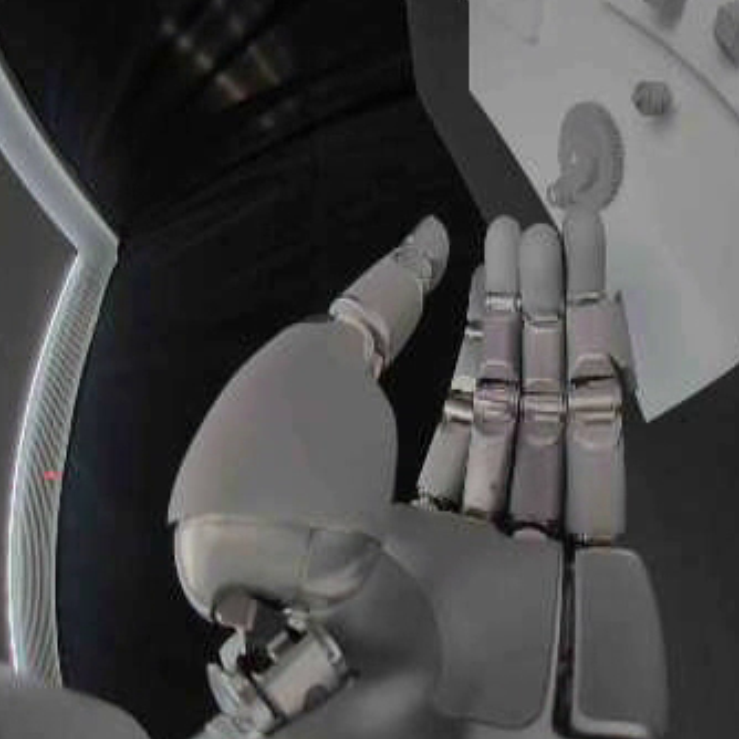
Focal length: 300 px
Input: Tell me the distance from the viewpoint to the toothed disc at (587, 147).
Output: 14 cm, roughly.
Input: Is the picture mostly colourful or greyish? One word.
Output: Greyish
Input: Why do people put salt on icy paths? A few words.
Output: To melt the ice
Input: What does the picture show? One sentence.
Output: A grey robotic hand with jointed fingers is held out near a pale surface with a toothed disc and a few small parts on it, against a dark background.
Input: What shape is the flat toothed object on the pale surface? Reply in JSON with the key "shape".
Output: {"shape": "round"}
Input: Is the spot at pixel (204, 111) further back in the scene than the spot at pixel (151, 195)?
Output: No
